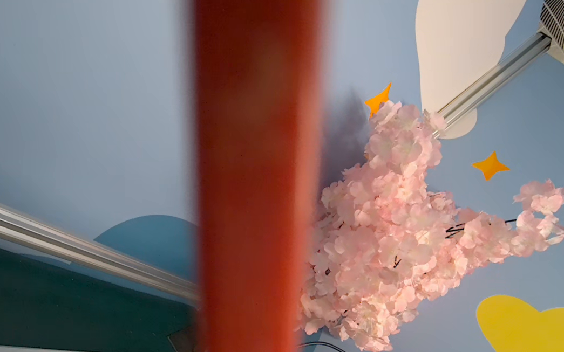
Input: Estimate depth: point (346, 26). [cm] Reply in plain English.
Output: Depth: 54.7 cm.
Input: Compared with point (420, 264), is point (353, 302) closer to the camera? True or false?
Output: false
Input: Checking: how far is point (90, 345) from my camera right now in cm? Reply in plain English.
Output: I'd say 47.7 cm.
